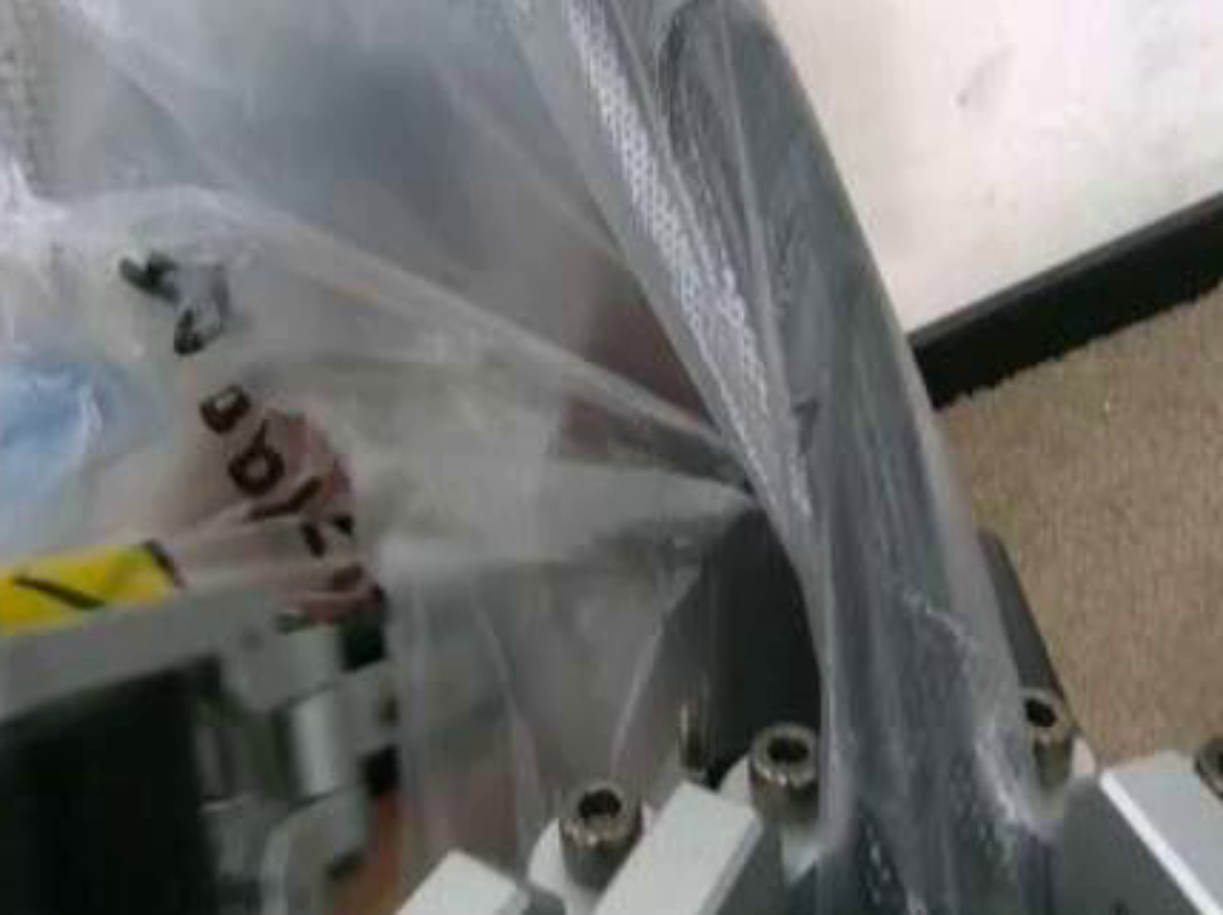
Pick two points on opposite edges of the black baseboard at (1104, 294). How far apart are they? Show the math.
Physical size ≈ 4.8 cm
Edge pixels: (1085, 254), (1119, 326)
Size in the image = √((1119 − 1085)² + (326 − 254)²) = 80 px
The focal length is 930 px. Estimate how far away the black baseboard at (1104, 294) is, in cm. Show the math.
Depth = focal length × physical size ÷ size in the image = 930 × 4.8 ÷ 80 = 55.8 cm
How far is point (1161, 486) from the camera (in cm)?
52.7
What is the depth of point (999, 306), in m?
0.57
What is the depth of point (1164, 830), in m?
0.07
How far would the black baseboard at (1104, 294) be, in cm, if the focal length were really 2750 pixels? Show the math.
Depth = focal length × physical size ÷ size in the image = 2750 × 4.8 ÷ 80 = 165.0 cm
